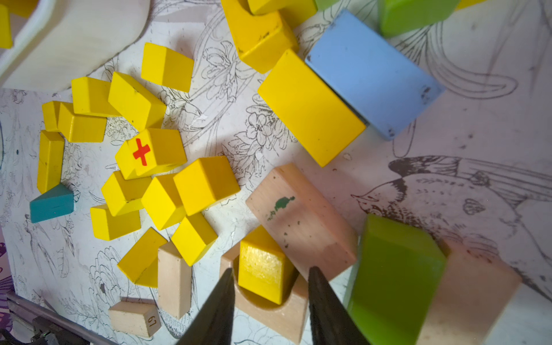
Reading the photo right to left like a line of Arabic text, do you come to the green block seen at (405, 16) after or before the photo's centre?
Answer:
Before.
Is the green block seen at (405, 16)'s pixel x-coordinate less than half the image width?
Answer:
No.
In the camera view, does sliding the red cross seen at (142, 149) toward the yellow block seen at (311, 110) mean moving it left or right?
Answer:
Right.
If a sheet slid horizontally across the camera's lens and covered the red cross seen at (142, 149) before the yellow block seen at (311, 110), which side did it come in from, left or right?
Answer:
Left.
Moving straight from the camera at a steady speed, which of the red cross seen at (142, 149) or the green block seen at (405, 16) would be reached sooner?
Answer:
The green block.
If a printer prints this photo starting from its bottom edge, which of the green block seen at (405, 16) or the red cross seen at (142, 149) gets printed first?
Answer:
The red cross.
